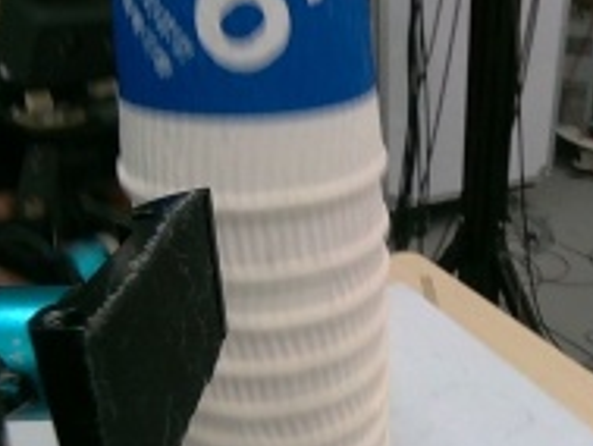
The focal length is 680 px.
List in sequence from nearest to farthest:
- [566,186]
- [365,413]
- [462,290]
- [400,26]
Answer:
[365,413] → [462,290] → [400,26] → [566,186]

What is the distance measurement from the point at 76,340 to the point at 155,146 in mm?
113

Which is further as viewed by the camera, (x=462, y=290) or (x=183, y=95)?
(x=462, y=290)

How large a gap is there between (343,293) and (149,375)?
0.115 metres

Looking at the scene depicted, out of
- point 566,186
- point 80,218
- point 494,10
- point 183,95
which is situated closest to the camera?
point 183,95

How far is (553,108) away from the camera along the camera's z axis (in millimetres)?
2380

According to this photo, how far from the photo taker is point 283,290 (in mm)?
188

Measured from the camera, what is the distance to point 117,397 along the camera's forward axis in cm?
7.8

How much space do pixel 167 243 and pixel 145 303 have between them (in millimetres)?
10

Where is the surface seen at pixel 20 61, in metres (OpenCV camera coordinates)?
(-0.084, -0.049, 0.229)

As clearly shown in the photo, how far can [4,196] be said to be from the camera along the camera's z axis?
0.231 meters

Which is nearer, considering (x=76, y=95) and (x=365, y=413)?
(x=365, y=413)

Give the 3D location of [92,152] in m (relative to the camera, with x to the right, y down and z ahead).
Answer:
(-0.069, -0.024, 0.250)

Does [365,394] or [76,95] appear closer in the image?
[365,394]

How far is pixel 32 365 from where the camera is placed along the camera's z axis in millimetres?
85

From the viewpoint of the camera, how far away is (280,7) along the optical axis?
16.4cm

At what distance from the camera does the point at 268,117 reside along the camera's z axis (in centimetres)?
17.2

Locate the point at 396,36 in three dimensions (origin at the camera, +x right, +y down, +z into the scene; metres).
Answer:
(0.286, -0.521, 1.924)

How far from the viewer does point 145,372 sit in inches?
3.34

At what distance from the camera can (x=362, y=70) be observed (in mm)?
184

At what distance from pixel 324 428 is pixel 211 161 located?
92 millimetres

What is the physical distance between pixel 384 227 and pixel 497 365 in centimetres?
43.1

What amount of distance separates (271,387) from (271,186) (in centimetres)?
6.1
